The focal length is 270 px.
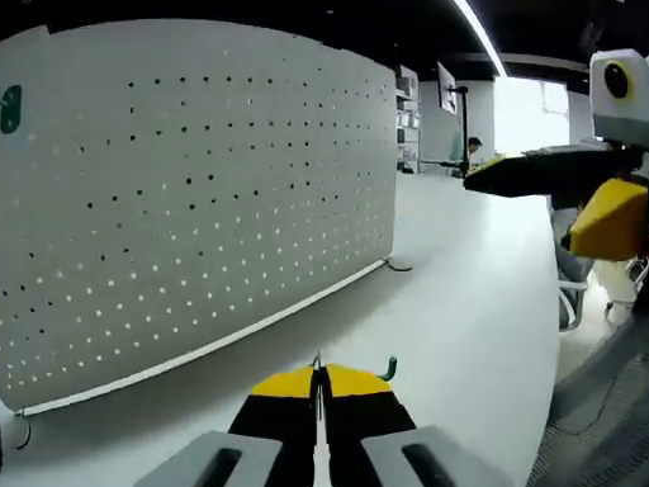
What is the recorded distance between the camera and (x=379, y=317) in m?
0.365

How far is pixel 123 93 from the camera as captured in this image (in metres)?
0.160

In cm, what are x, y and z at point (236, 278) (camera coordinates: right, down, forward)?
(-10.3, 4.1, 30.2)

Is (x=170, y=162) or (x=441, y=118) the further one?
(x=441, y=118)

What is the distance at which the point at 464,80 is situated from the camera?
434.0 cm

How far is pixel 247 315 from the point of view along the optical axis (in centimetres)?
32.6

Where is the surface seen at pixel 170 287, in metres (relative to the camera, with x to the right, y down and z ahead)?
(-0.161, 0.046, 0.246)

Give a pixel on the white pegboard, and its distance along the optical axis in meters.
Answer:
(174,193), 0.226 meters

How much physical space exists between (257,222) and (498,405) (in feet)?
1.120

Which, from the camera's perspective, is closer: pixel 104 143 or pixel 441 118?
pixel 104 143

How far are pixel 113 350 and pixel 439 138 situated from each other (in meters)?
5.496

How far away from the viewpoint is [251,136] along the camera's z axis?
26.7 centimetres

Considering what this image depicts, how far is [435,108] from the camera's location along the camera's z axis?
14.869 feet

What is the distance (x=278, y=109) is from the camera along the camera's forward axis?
279 millimetres

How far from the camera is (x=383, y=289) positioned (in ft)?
1.423

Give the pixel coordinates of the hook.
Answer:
(391, 368)

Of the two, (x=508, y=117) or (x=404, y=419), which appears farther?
(x=508, y=117)

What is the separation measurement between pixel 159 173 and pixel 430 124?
17.949ft

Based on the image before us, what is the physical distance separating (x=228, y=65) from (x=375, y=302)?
0.372 m
